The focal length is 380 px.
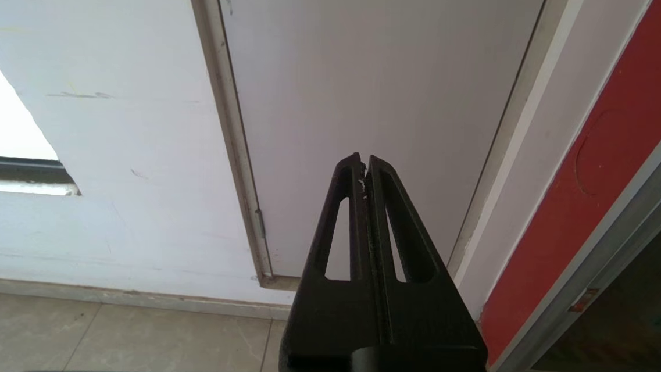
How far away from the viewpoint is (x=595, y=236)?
64.0 centimetres

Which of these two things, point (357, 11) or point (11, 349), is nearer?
point (357, 11)

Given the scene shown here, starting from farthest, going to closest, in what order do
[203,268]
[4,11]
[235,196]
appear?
[203,268], [235,196], [4,11]

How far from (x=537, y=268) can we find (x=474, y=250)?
0.557 ft

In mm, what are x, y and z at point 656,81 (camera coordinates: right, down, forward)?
(450, -145, 538)

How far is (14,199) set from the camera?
3.395 ft

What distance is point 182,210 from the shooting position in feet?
3.219

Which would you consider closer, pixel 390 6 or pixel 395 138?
pixel 390 6

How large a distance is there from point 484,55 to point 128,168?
31.32 inches

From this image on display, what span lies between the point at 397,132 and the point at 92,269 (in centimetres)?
106.0

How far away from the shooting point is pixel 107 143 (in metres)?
0.860

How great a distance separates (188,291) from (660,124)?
1231mm

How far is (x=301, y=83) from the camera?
29.17 inches

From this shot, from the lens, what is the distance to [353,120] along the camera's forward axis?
78.4 centimetres

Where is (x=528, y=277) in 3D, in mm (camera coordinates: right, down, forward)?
(440, 204, 862)

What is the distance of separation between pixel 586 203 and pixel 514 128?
0.187 metres

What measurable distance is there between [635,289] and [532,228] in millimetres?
207

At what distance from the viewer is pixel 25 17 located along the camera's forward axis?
682 millimetres

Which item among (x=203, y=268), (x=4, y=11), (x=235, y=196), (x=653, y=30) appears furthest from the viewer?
(x=203, y=268)

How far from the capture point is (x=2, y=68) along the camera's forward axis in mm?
759

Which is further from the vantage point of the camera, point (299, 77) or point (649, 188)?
point (299, 77)

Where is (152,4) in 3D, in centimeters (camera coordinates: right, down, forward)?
(-29.6, -30.1, 64.0)

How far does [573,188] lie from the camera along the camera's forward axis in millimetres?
712
